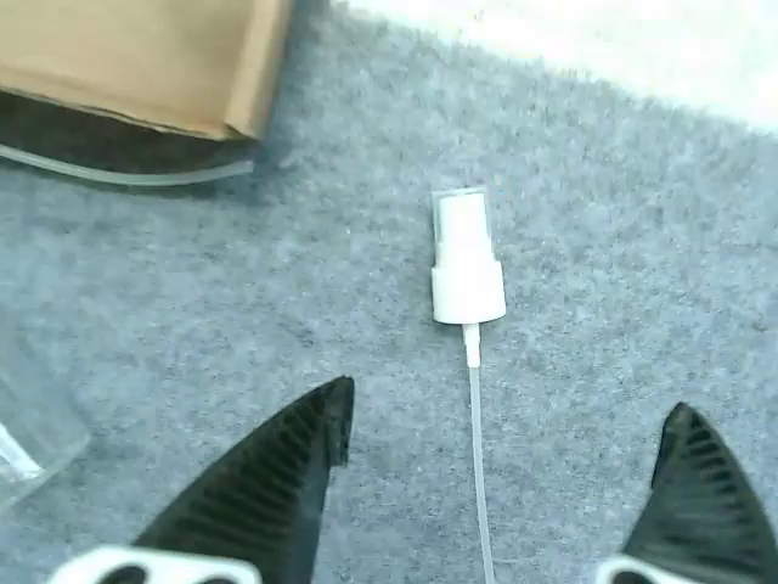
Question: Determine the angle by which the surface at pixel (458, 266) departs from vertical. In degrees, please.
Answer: 51

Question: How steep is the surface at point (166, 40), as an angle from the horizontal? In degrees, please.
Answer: 3

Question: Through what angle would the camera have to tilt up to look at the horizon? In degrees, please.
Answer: 78

